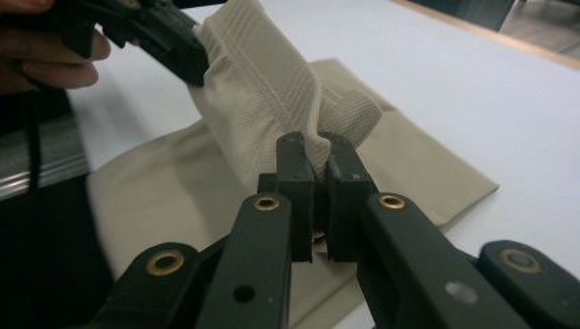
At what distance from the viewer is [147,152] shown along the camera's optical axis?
8.58 inches

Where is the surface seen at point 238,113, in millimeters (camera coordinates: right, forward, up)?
(-23, 132, 23)

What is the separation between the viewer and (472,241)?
0.172 meters

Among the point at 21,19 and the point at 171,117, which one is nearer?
the point at 21,19

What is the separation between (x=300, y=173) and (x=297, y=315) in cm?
9.0

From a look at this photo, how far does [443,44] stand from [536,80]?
4.44 inches

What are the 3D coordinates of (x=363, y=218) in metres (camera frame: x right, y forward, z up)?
(0.019, 0.075, -0.014)

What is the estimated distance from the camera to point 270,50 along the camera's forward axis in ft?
0.439

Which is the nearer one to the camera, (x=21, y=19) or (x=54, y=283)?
(x=21, y=19)

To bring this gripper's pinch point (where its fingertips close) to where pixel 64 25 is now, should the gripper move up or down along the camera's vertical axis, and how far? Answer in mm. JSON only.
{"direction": "up", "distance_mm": 78}

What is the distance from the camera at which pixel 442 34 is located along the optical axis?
0.410 m

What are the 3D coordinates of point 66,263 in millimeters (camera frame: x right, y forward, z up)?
(-200, 265, -89)

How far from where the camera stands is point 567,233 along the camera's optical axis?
0.588 feet

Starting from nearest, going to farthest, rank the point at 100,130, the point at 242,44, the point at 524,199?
the point at 242,44
the point at 524,199
the point at 100,130

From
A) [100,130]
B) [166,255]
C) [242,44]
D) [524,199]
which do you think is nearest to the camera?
[166,255]

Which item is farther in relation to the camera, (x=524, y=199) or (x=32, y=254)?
(x=32, y=254)

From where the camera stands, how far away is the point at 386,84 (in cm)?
29.9

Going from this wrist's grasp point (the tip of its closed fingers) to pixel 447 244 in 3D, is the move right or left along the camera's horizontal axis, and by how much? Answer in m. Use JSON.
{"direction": "right", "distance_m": 0.023}

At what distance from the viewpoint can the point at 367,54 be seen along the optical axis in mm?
352

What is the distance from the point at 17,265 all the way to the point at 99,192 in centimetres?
13.9

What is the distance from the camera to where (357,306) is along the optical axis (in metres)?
0.145

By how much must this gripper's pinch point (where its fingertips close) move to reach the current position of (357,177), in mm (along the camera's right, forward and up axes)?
(10, -32, 3)

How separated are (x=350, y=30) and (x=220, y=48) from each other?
1.010 ft

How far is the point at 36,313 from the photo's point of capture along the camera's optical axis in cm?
23.8

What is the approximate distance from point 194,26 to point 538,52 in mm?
505

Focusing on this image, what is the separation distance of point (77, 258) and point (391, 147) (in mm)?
294

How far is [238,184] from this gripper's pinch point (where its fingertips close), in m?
0.096
